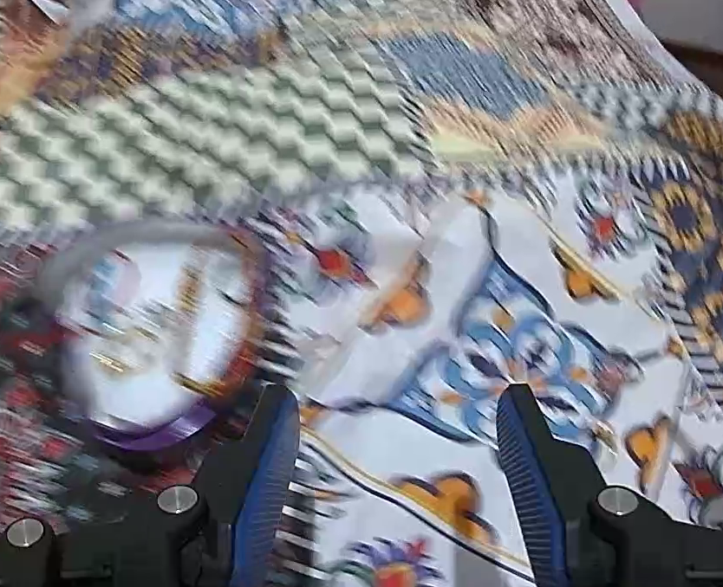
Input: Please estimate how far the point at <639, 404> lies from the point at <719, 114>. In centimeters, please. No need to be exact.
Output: 40 centimeters
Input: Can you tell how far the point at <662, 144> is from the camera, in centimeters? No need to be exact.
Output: 31 centimeters
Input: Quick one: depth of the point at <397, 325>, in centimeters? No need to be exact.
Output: 22 centimeters
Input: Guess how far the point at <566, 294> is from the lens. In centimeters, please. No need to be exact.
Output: 23 centimeters
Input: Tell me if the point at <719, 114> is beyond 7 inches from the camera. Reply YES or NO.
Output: YES
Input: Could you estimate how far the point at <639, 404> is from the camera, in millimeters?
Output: 211 millimeters
